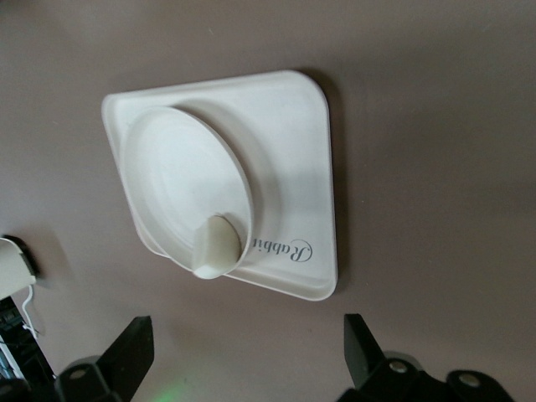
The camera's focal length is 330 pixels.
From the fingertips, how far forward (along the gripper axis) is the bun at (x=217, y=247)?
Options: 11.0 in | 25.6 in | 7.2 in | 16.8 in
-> 7.2 in
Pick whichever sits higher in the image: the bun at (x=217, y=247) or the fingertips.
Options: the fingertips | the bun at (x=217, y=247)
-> the bun at (x=217, y=247)
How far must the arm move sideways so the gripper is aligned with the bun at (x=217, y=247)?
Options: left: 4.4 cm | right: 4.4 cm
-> left: 4.4 cm
